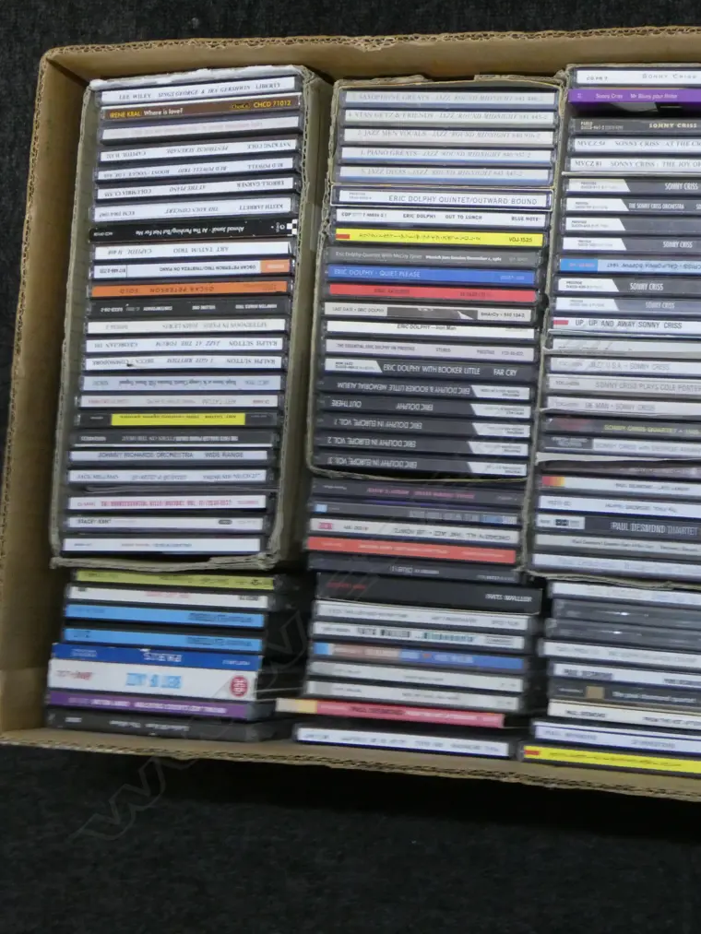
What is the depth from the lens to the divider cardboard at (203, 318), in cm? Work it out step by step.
Opposite edges: (203, 70), (171, 572)
Physical span across the line of sight: about 29.5 cm
Apparent span = sqrt((203 - 171)^2 + (572 - 70)^2) = 503 px
Focal length: about 2220 px
Distance = focal length * physical span / apparent span = 2220 * 29.5 / 503 = 130.2 cm
